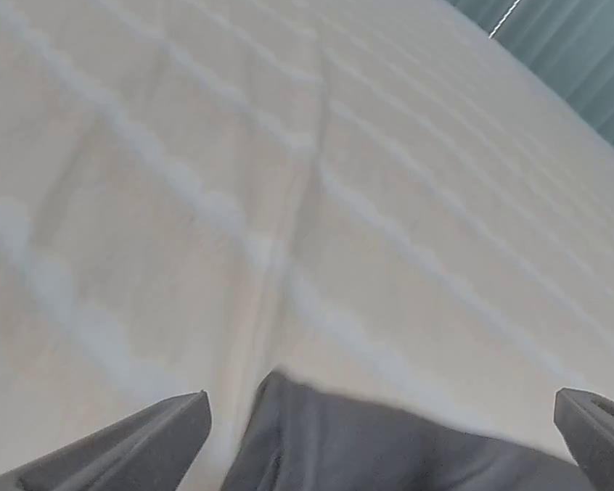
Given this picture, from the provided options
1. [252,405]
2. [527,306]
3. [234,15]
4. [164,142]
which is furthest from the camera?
[234,15]

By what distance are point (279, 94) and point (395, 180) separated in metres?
0.10

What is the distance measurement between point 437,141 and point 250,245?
0.739 feet

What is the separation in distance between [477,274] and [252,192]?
152 mm

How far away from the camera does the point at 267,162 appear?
214mm

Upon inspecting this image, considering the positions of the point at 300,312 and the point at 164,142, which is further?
the point at 164,142

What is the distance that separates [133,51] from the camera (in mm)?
224

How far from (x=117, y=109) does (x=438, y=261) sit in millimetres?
205

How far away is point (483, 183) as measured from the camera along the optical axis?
1.029 ft

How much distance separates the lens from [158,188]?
0.17 meters

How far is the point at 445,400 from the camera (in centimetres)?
16.4

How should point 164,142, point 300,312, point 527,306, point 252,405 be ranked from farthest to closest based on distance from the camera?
1. point 527,306
2. point 164,142
3. point 300,312
4. point 252,405

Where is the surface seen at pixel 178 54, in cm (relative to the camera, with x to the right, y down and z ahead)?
(-9.3, -12.9, 24.1)

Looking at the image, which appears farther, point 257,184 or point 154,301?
point 257,184

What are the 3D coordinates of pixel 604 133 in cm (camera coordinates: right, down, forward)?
(116.6, -44.3, 115.7)

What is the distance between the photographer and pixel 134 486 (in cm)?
6.9

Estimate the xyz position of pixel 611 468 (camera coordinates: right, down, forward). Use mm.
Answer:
(61, 49, 56)

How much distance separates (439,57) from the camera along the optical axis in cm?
51.4

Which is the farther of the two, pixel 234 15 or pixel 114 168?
pixel 234 15

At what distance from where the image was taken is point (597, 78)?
107.3 cm

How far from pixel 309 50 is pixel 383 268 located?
0.760 ft

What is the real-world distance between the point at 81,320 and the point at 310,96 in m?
0.22

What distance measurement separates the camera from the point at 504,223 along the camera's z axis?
0.948 feet
